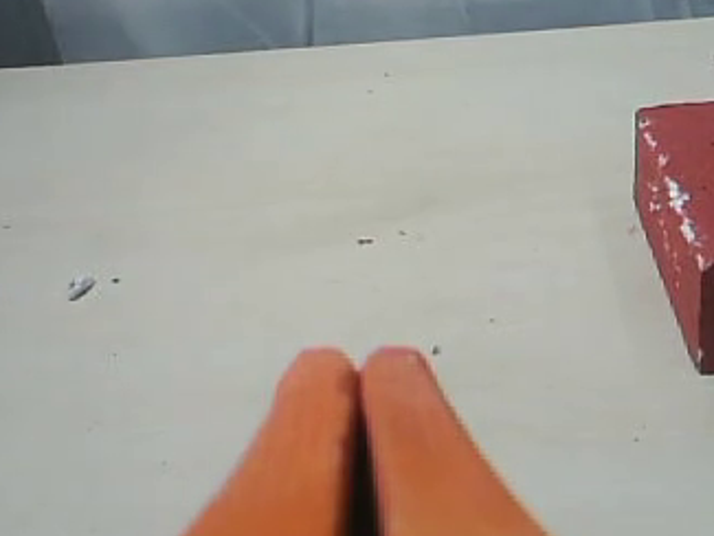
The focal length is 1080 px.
Q1. how far is the spot at pixel (280,168) from the spot at pixel (438,198) in real life
A: 4.8cm
B: 1.3cm
C: 9.2cm
D: 2.5cm
A1. C

Q2. What's the spatial distance between the spot at pixel (319,179) and the spot at pixel (473,93)?
A: 26.1cm
B: 12.0cm
A2. B

Q3. I'm wondering how far the spot at pixel (3,5) is from the spot at pixel (372,7).
A: 97.6cm
B: 26.8cm
C: 51.1cm
A3. B

